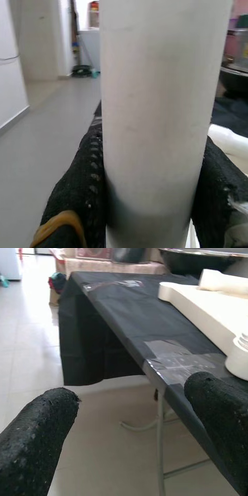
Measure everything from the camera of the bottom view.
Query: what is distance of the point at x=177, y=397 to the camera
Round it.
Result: About 24 centimeters.
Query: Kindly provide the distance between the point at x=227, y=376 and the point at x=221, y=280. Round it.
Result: About 35 centimeters.
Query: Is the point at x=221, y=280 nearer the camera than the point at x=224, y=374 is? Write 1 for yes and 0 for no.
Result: 0
